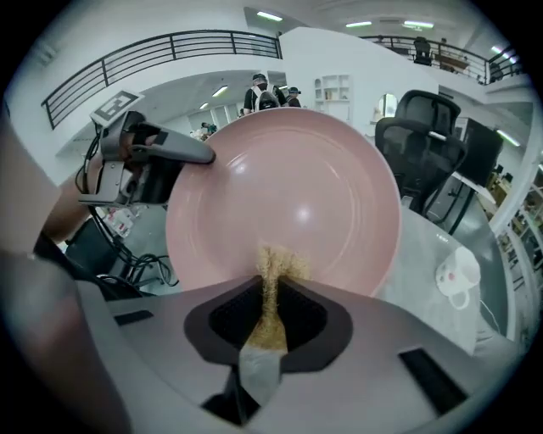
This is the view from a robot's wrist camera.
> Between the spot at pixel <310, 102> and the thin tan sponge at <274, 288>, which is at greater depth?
the spot at pixel <310, 102>
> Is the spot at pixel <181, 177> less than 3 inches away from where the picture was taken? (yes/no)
no
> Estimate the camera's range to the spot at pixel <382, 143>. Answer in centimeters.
42.4 centimeters
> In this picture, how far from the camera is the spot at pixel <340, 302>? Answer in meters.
0.060 meters
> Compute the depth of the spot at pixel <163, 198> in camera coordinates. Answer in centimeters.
15.3 centimeters
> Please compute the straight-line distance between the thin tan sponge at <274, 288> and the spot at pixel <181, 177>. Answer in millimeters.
173 millimeters
